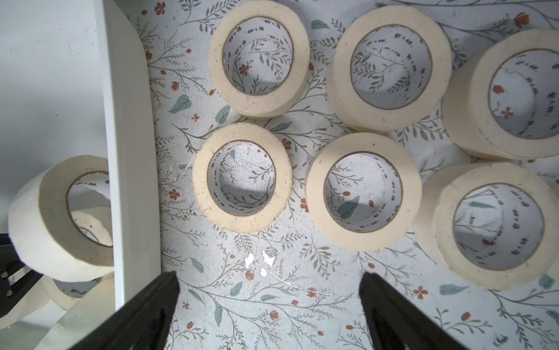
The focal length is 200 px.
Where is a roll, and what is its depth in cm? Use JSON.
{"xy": [391, 67], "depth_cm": 23.7}
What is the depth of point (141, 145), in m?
0.229
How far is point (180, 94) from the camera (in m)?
0.267
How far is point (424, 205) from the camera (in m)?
0.218
